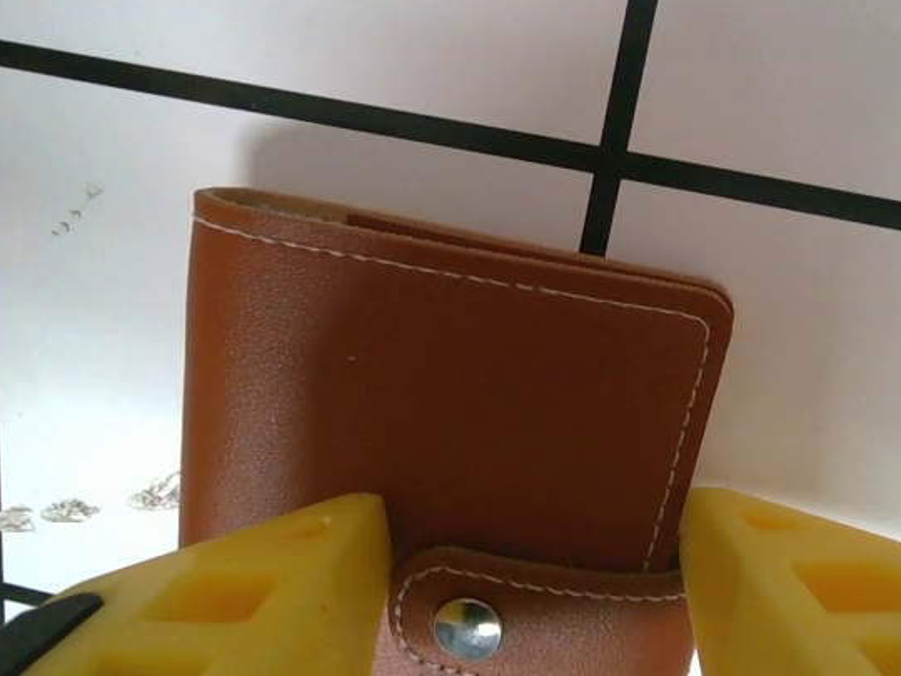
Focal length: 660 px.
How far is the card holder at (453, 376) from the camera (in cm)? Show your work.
Actual size ≈ 7.2 cm
Edges: (184, 416), (691, 478)
Apparent size = √((691 − 184)² + (478 − 416)²) = 511 px
Distance = focal length × actual size / apparent size = 660 × 7.2 / 511 = 9.3 cm
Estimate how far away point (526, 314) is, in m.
0.084
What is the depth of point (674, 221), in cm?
9.5
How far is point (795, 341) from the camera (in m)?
0.097
